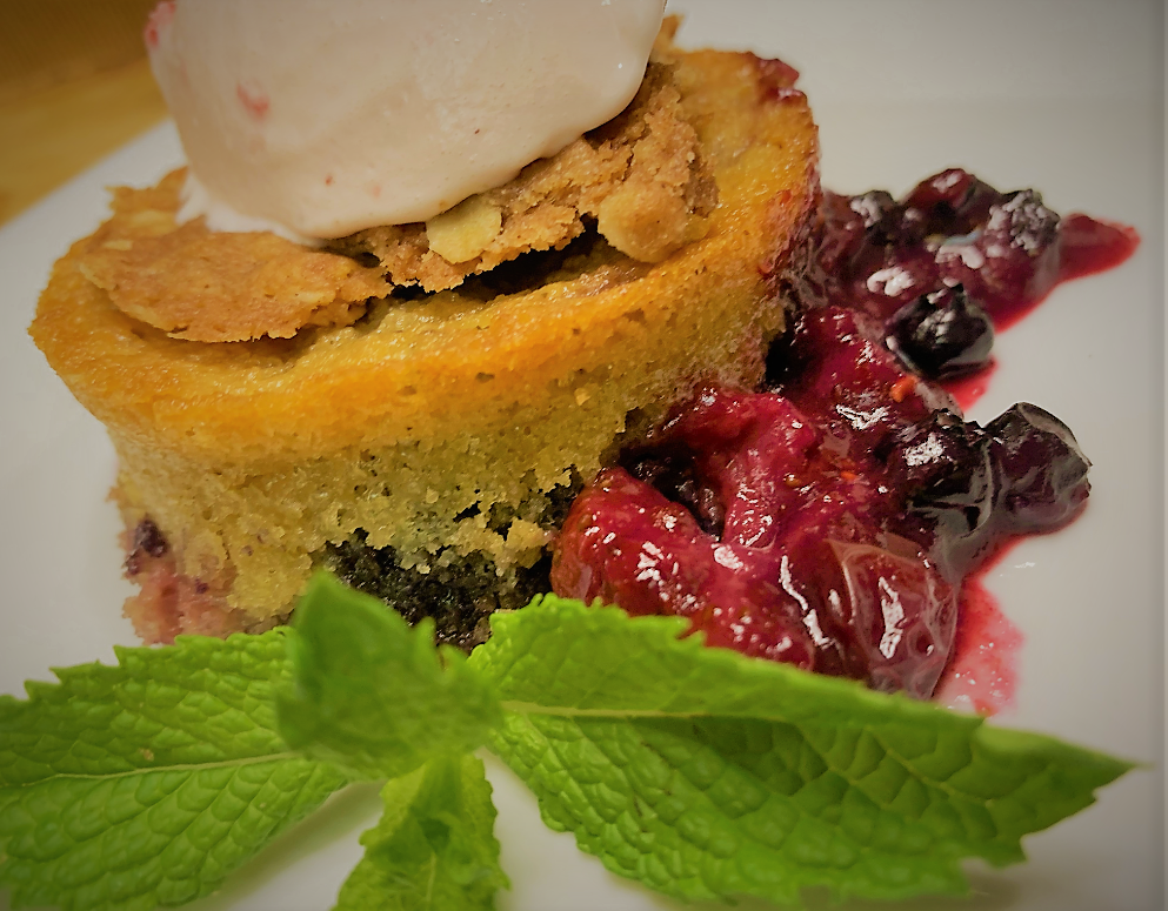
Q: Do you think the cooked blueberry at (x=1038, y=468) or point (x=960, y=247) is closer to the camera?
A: The cooked blueberry at (x=1038, y=468)
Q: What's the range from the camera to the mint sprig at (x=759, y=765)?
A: 111 mm
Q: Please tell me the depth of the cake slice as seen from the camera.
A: 129 mm
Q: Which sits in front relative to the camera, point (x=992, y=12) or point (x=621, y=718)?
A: Point (x=621, y=718)
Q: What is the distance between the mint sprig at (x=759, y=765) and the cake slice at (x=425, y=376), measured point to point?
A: 44 mm
